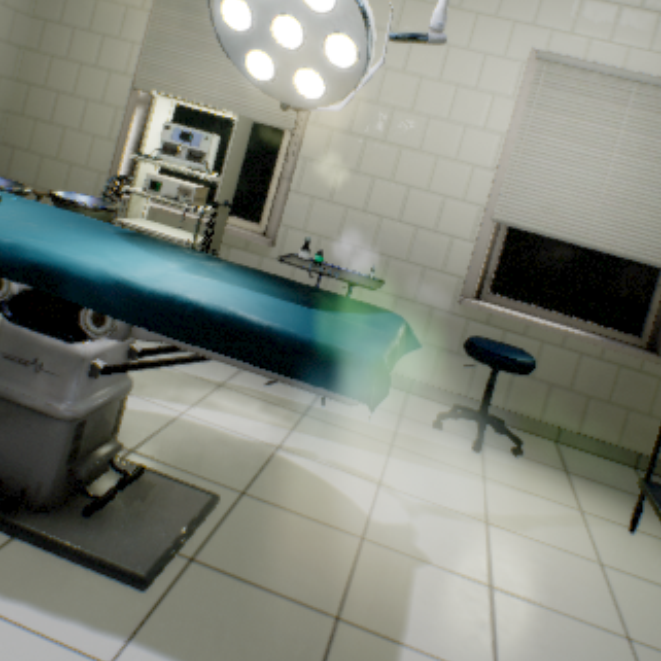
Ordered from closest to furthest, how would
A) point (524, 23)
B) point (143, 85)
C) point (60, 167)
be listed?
point (524, 23)
point (143, 85)
point (60, 167)

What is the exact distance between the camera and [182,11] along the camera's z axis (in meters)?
4.41

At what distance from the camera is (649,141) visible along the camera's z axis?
3976 millimetres

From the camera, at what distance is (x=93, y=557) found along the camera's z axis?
84.6 inches

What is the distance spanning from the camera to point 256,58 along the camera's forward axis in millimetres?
2288

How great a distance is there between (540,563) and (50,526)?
1.91m

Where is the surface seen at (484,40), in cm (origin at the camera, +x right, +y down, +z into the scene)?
(103, -194, 408)

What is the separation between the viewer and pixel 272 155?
4.65 meters

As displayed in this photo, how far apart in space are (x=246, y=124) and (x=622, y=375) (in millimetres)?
2935

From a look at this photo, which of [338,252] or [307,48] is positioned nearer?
[307,48]

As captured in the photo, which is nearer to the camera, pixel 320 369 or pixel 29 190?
pixel 320 369

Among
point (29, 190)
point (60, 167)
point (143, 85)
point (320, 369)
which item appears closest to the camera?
point (320, 369)

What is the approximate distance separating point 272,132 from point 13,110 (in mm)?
2046

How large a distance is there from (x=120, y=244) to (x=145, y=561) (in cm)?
101

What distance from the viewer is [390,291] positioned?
4544 millimetres

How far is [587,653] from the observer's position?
96.3 inches

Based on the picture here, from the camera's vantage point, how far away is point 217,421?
3.38 meters

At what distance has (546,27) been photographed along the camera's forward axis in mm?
3992

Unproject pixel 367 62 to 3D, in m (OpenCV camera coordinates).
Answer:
(0.13, -0.92, 2.11)

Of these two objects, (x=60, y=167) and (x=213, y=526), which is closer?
(x=213, y=526)

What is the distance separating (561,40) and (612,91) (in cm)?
47

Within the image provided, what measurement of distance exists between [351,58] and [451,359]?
277 centimetres

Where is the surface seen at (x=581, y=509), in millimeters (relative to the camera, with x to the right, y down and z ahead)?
(1286, 866, 3577)
